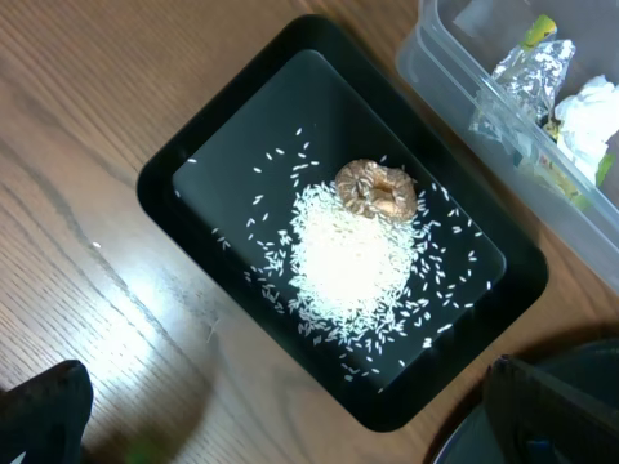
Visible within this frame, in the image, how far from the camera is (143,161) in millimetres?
322

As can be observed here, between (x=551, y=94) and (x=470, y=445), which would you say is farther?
(x=470, y=445)

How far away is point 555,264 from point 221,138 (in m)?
0.30

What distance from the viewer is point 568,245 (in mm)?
362

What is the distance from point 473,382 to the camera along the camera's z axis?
1.196 ft

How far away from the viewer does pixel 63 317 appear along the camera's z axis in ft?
1.07

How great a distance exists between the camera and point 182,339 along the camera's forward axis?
0.34 metres

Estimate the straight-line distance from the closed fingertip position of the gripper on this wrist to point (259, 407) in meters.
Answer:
0.28

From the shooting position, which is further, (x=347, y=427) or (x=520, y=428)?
(x=347, y=427)

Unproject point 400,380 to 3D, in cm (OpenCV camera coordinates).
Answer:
(7.6, 12.5, 35.4)

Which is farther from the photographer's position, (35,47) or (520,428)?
(35,47)

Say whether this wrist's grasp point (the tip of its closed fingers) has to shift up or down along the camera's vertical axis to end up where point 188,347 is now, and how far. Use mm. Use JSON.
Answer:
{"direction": "down", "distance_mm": 61}

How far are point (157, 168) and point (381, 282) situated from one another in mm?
195

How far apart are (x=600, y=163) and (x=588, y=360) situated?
16.9 centimetres

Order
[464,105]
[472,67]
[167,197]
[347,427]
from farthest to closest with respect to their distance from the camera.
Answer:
[347,427] → [167,197] → [464,105] → [472,67]

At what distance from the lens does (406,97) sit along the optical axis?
33.6cm

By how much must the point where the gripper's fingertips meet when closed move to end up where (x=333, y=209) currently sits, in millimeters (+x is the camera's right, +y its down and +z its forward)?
(24, -52, 237)

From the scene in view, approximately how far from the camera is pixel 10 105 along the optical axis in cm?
30.8

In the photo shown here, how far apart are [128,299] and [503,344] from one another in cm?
31.6

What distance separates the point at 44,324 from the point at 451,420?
0.35 meters

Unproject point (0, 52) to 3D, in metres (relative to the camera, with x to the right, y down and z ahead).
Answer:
(-0.235, -0.137, 0.304)

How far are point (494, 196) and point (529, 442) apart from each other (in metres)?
0.27

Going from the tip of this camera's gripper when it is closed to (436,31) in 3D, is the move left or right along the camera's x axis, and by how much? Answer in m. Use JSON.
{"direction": "right", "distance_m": 0.079}

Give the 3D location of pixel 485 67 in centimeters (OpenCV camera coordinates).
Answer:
(14.0, -13.1, 34.0)

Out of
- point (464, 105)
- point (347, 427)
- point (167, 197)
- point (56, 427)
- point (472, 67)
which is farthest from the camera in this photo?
point (347, 427)

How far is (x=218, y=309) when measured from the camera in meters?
0.34

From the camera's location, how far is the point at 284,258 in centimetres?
33.6
